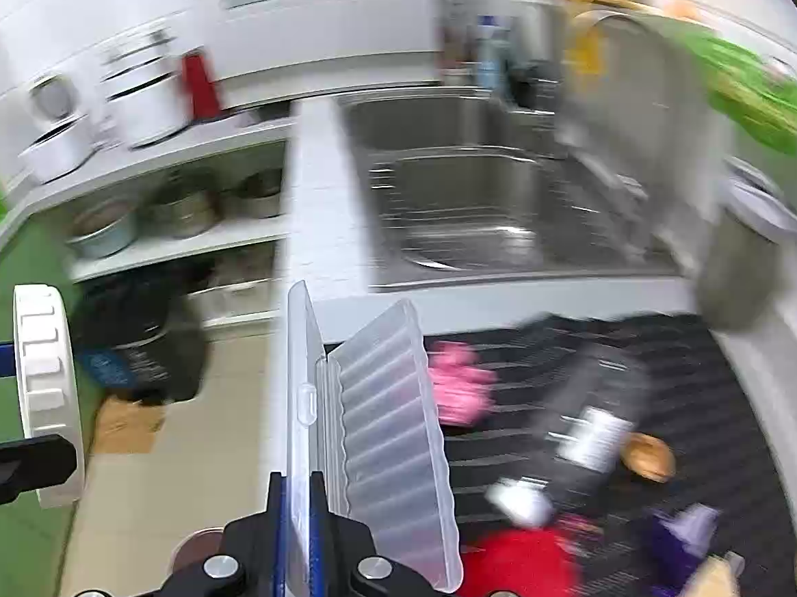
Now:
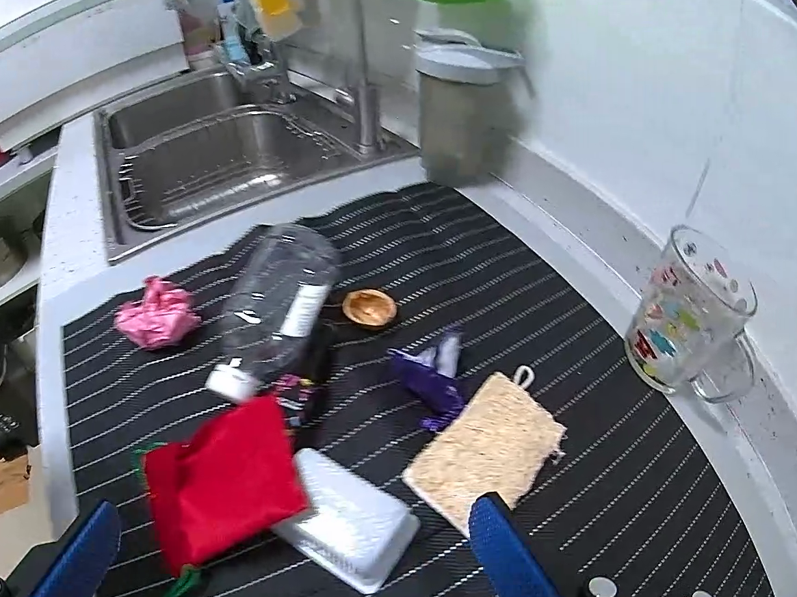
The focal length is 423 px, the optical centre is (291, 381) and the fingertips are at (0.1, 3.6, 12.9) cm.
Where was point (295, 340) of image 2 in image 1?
[592, 475]
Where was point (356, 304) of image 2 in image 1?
[633, 447]
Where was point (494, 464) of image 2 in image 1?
out of view
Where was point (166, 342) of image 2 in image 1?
[460, 424]
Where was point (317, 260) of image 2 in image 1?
[629, 394]
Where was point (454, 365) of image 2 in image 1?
[706, 547]
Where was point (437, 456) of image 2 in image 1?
out of view
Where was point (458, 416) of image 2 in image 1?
[683, 594]
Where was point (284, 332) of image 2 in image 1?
[586, 464]
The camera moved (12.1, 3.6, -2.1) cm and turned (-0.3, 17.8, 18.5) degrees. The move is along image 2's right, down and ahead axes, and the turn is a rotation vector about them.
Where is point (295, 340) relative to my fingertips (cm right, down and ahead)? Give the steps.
Same point in image 1: (592, 475)
Lens distortion: too large to triangulate
Depth ≈ 28.4 cm
Right of the camera = (x − centre x) × depth / focal length = (295 − 291) × 28.4 / 423 = 0.3 cm
Down from the camera = (y − centre y) × depth / focal length = (340 − 381) × 28.4 / 423 = -2.8 cm
From the fingertips = (right, down, depth) − fingertips = (0.3, -2.8, 28.4) − (0.1, 3.6, 12.9) = (0.2, -6.4, 15.5) cm
If I closed now, would that point be between the fingertips? no
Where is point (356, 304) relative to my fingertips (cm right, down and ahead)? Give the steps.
Same point in image 1: (633, 447)
Lens distortion: too large to triangulate
Depth ≈ 31.1 cm
Right of the camera ≈ 4.9 cm
Down from the camera ≈ -5.8 cm
From the fingertips = (right, down, depth) − fingertips = (4.9, -5.8, 31.1) − (0.1, 3.6, 12.9) = (4.8, -9.4, 18.2) cm
If I closed now, would that point be between the fingertips? no
